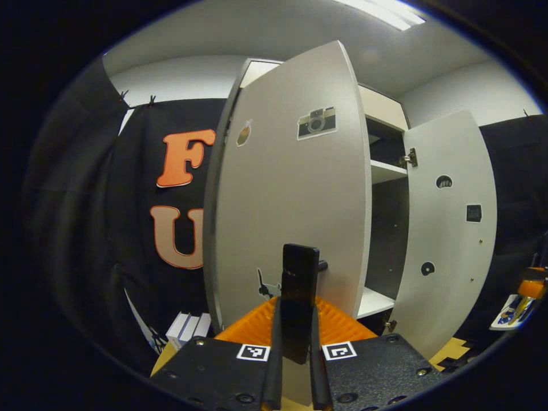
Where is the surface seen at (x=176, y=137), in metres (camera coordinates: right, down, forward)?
(-0.216, -0.166, 0.334)

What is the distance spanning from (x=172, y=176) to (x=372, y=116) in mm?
365

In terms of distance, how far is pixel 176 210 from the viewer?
32.8cm

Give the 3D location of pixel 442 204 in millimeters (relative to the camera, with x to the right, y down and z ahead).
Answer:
(168, -2, 126)

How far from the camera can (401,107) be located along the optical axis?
0.592 feet

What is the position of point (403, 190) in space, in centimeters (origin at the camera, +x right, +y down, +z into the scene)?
(16.2, -2.3, 18.8)

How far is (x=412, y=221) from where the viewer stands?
16.7cm

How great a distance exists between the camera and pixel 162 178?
0.32 metres

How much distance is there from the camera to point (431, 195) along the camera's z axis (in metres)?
0.14

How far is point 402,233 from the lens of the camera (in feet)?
0.61

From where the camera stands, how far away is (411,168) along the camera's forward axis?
171 millimetres

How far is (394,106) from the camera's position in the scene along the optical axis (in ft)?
0.58

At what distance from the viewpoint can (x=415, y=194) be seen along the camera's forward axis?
0.542 feet
